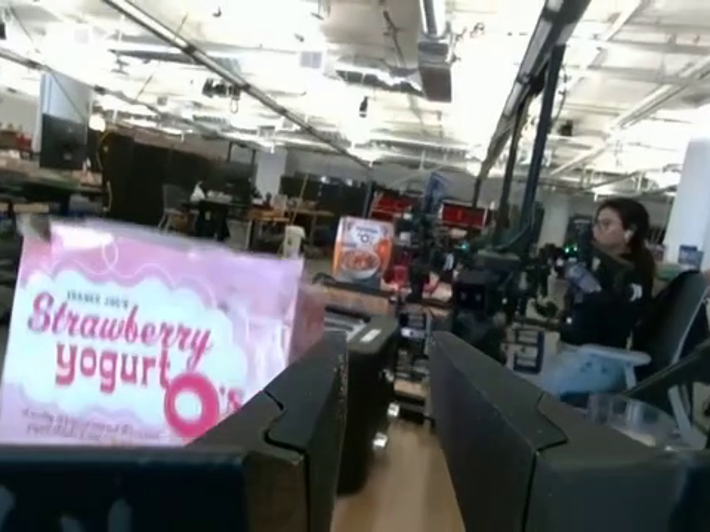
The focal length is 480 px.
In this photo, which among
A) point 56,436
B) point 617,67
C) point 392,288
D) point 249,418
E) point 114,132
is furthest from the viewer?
point 114,132

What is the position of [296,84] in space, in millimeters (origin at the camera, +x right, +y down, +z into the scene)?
(-688, -2129, 5630)

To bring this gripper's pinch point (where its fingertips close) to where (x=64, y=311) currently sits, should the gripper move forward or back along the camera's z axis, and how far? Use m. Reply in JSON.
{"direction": "forward", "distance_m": 0.192}

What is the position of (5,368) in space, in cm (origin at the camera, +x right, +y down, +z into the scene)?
(-23.0, 6.8, 30.9)

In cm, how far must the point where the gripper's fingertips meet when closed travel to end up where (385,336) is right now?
51.4

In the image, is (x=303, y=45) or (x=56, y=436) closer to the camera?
(x=56, y=436)

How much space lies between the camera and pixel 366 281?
81.14 inches

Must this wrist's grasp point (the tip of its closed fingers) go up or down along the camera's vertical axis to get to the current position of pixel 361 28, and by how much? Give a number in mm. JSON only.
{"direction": "up", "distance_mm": 2486}

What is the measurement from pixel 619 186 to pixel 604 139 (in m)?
0.565

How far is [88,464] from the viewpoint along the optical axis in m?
0.035

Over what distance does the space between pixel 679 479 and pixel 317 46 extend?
19.525ft

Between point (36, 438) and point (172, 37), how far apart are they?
5.634 meters

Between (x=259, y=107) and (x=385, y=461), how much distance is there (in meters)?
5.626

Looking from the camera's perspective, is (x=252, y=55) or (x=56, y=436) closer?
(x=56, y=436)

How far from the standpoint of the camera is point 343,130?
572.1cm

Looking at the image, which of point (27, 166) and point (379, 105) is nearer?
point (27, 166)

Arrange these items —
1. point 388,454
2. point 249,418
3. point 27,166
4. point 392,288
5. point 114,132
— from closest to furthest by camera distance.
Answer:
point 249,418
point 388,454
point 392,288
point 27,166
point 114,132

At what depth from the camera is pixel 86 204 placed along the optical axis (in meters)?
4.790

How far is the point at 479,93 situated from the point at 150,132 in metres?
3.818

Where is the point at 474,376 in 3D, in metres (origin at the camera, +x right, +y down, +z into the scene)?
(0.020, 0.019, 0.082)

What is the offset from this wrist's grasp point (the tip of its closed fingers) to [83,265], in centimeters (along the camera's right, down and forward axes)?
(-17.9, -2.0, 18.6)

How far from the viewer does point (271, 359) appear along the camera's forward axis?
0.913 ft

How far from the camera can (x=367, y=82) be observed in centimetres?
546.3

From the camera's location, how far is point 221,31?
519.1 cm

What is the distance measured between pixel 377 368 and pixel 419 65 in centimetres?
488.1

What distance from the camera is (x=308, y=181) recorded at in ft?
19.125

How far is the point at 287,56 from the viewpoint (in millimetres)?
5544
